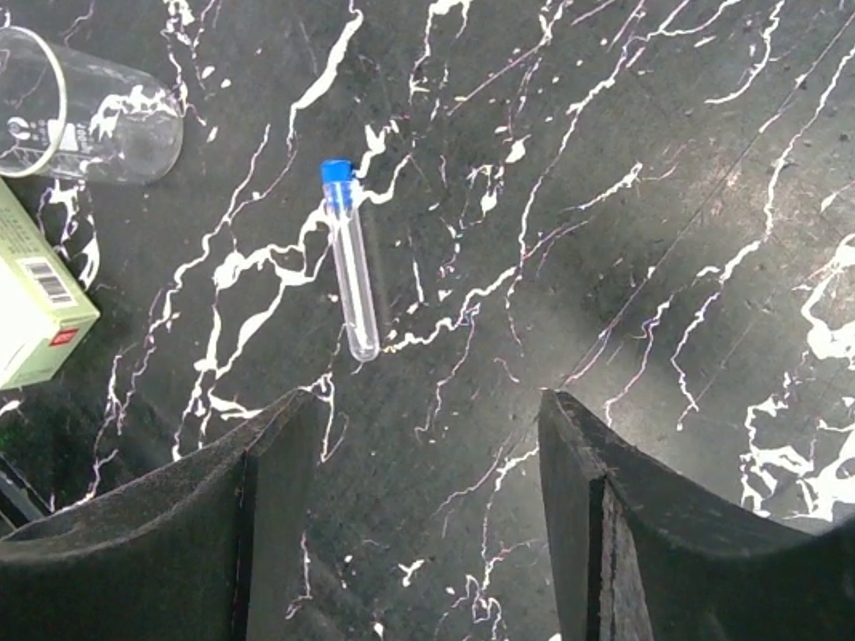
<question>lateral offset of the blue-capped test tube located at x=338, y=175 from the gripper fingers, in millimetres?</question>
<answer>41 millimetres to the left</answer>
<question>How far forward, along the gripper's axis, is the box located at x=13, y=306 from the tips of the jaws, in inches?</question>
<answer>about 5.5 inches</answer>
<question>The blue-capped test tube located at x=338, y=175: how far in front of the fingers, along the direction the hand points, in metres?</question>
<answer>about 0.152 metres</answer>
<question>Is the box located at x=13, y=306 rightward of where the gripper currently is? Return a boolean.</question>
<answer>false</answer>
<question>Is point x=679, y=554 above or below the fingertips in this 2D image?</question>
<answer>below</answer>
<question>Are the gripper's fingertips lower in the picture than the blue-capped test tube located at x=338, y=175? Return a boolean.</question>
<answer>true</answer>
